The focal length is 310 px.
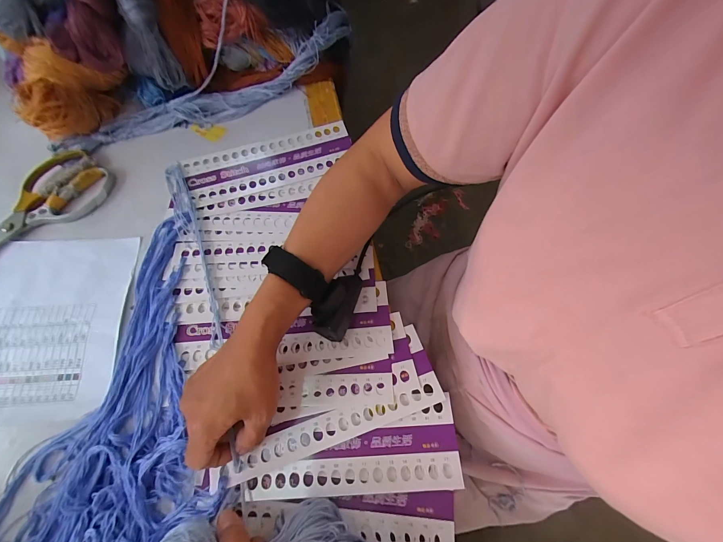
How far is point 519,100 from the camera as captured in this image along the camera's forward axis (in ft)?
0.632

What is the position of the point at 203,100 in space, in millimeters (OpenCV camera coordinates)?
(-237, -256, 468)

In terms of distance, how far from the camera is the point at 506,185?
0.704 ft

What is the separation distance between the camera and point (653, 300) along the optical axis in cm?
14.7

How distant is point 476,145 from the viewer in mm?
231

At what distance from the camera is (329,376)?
337 mm

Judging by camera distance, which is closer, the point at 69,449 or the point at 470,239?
the point at 69,449

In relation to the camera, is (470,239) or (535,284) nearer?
(535,284)

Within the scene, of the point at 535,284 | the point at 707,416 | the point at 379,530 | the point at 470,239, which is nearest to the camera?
the point at 707,416

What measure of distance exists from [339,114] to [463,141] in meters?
0.304

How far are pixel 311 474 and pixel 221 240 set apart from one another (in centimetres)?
28.4

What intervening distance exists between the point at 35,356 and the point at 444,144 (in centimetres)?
48.1

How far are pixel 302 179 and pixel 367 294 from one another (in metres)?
0.186

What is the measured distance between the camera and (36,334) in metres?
0.354

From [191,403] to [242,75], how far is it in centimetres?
47.0

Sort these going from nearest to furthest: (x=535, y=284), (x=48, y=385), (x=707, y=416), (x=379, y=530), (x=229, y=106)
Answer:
1. (x=707, y=416)
2. (x=535, y=284)
3. (x=379, y=530)
4. (x=48, y=385)
5. (x=229, y=106)

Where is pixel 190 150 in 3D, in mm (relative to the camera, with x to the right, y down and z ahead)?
(-245, -172, 447)

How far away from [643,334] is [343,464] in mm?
270

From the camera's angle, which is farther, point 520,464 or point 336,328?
point 520,464

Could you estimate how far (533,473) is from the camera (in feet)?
1.162

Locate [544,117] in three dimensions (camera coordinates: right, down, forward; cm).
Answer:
(10.8, -9.0, 18.5)

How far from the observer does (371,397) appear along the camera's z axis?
12.93 inches

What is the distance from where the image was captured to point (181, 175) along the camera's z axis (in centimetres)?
42.9
